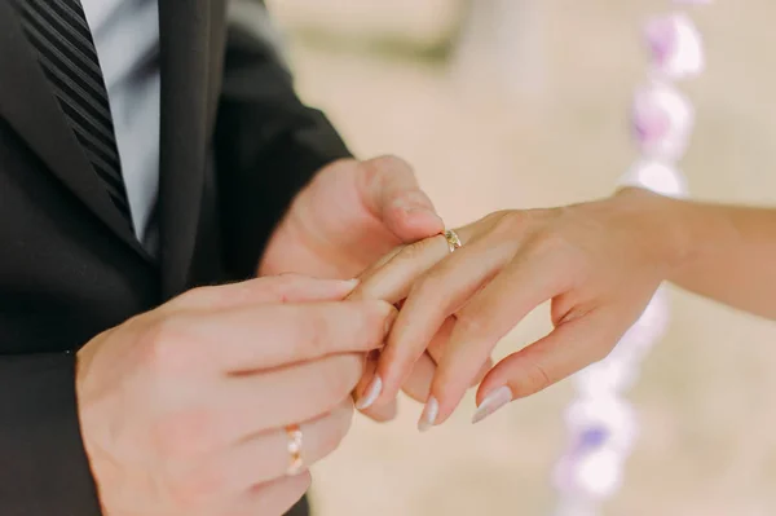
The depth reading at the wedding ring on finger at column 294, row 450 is 0.48 m.
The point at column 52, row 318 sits 0.51 m from the camera.
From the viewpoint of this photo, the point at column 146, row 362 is 0.45 m away.
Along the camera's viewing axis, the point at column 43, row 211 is 0.48 m out.
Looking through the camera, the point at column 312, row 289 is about 0.51 m away.
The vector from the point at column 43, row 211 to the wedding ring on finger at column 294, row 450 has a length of 0.15 m.
